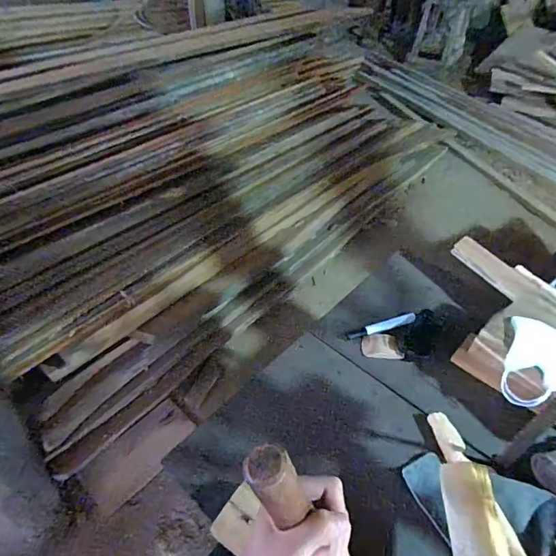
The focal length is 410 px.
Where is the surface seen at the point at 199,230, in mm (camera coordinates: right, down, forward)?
(-274, -165, 1430)

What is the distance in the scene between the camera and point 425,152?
2.21m

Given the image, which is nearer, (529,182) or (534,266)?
(534,266)

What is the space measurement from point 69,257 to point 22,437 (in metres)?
0.50

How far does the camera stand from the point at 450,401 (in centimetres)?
63.6

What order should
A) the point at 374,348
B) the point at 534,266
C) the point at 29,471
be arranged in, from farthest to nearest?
1. the point at 534,266
2. the point at 29,471
3. the point at 374,348

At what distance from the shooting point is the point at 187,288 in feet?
4.54

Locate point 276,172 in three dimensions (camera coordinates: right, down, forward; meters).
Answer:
(-0.007, -0.407, 1.589)

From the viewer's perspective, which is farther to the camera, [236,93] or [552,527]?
[236,93]

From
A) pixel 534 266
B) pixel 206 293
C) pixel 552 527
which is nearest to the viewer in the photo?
pixel 552 527

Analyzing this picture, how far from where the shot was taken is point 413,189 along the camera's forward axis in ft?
7.52

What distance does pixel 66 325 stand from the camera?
3.828 ft

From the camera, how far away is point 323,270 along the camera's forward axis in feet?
5.97

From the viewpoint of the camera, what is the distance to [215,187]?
1470 millimetres

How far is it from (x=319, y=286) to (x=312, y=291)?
0.188ft

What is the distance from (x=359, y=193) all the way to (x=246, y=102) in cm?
68.9

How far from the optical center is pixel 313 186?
5.752ft

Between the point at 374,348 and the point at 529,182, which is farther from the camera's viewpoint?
the point at 529,182

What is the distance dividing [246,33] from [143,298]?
45.85 inches

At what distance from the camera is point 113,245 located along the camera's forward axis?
50.61 inches

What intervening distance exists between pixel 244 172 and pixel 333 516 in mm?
1332

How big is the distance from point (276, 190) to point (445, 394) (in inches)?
44.39

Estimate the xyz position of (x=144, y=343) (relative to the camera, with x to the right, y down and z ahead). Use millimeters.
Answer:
(-424, 208, 1302)
